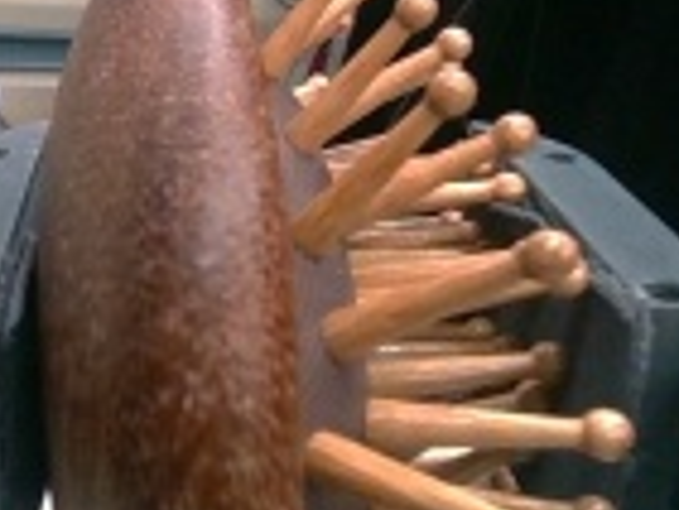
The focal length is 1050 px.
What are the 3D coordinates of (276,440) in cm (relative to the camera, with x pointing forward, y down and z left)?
(6.9, 1.2, 0.4)

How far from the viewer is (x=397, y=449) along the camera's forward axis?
0.299 ft

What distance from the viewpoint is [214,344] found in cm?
6.9

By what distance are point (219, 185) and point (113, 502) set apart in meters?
0.023

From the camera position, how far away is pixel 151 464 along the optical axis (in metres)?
0.068

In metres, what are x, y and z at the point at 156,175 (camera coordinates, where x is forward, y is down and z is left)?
(0.074, -0.006, 0.013)

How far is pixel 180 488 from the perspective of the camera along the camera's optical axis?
67mm

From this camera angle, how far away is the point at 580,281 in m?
0.089

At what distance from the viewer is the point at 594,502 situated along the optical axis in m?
0.087

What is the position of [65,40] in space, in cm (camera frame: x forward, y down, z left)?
(143.7, -30.5, 39.3)

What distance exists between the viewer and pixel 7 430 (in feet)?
0.258

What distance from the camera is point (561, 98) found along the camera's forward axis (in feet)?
4.881

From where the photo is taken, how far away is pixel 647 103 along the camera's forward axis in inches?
56.95
